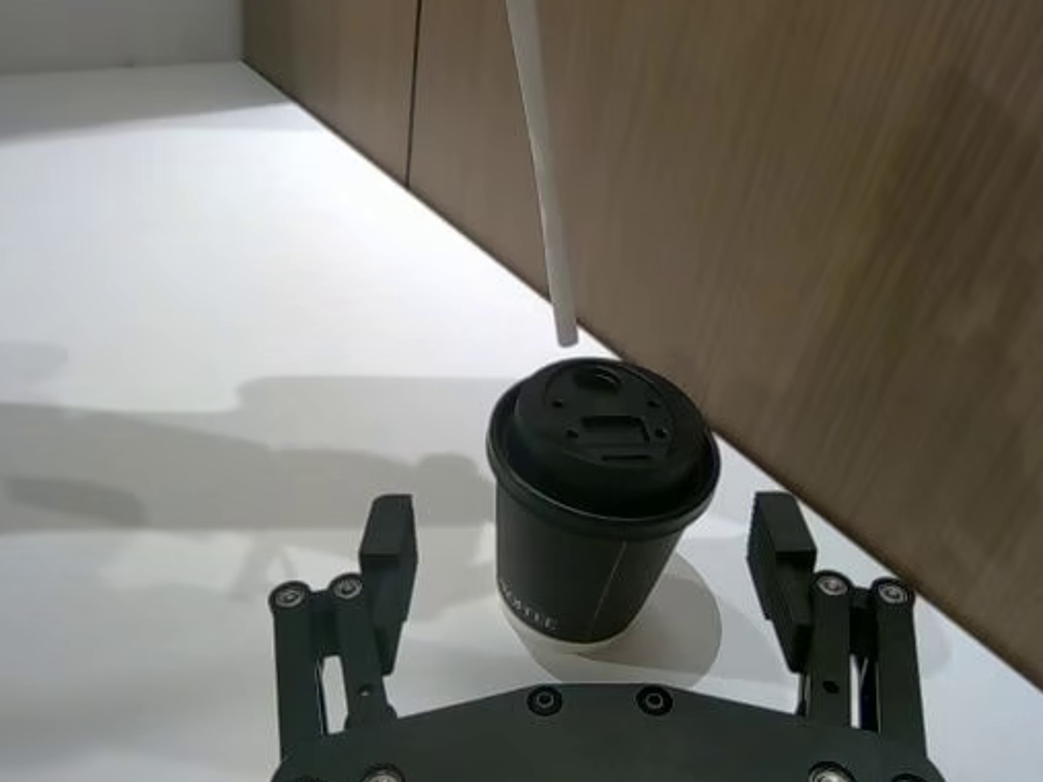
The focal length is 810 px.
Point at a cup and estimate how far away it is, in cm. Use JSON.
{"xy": [603, 461], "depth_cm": 28.4}
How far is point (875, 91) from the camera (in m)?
0.345
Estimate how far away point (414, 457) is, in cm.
42.3
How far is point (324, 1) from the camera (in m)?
0.729
